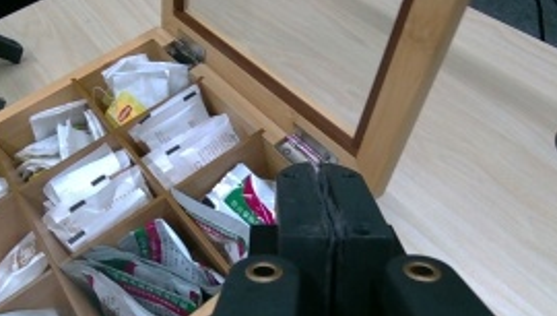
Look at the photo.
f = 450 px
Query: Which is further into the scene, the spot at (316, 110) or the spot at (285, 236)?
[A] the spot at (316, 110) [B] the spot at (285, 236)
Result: [A] the spot at (316, 110)
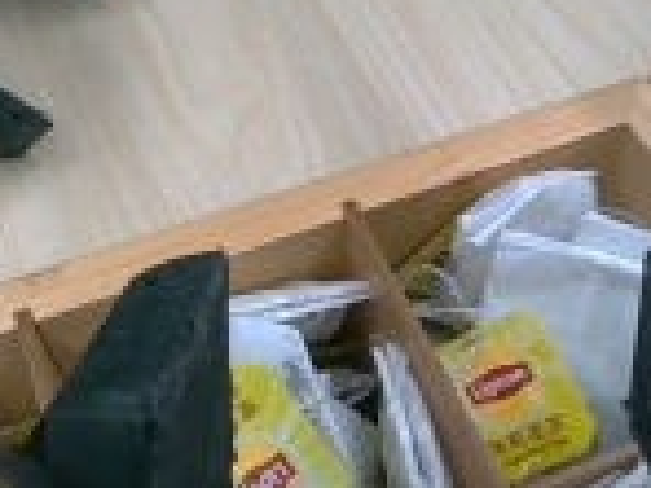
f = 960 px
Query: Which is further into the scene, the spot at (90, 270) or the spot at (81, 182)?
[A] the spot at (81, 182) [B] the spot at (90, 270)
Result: [A] the spot at (81, 182)
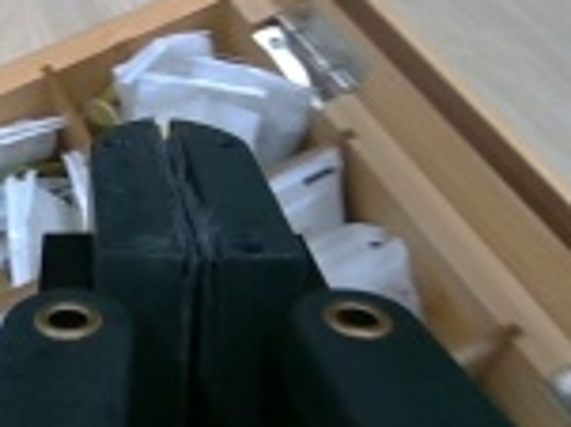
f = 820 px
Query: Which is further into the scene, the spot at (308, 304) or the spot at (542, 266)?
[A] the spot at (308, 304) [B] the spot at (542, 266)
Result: [B] the spot at (542, 266)
